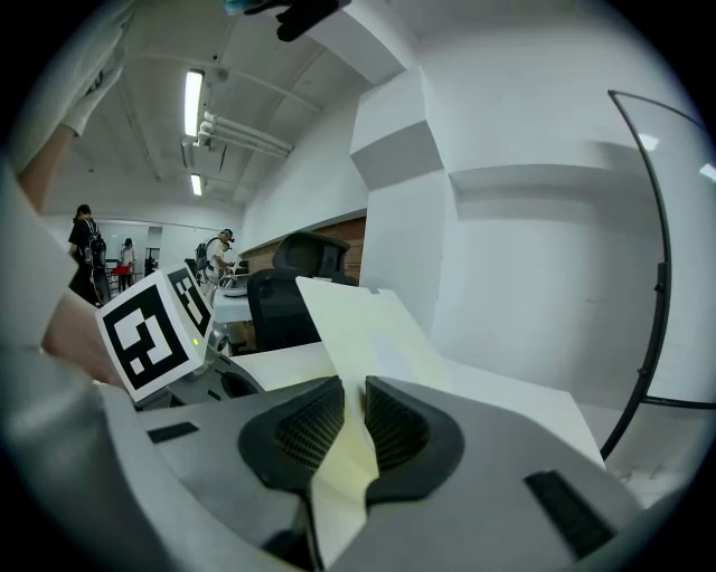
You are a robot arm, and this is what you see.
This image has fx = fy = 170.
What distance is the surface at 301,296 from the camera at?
650 mm.
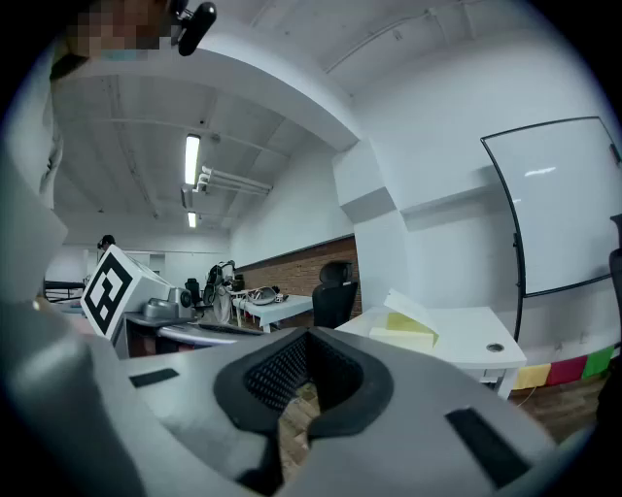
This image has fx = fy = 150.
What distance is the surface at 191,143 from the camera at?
1300 mm.
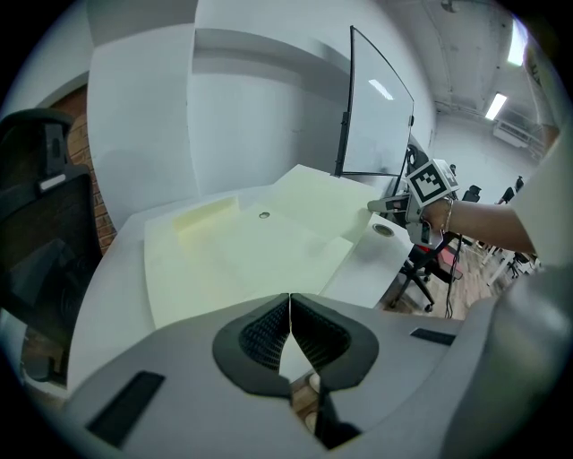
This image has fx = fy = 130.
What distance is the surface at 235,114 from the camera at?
521 mm.
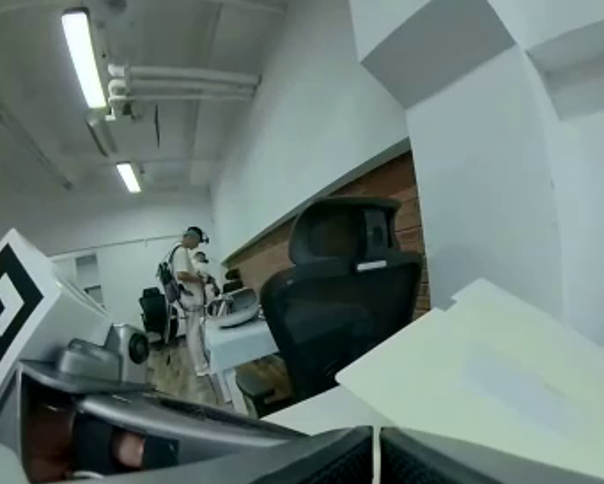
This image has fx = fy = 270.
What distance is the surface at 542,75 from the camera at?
471 mm.
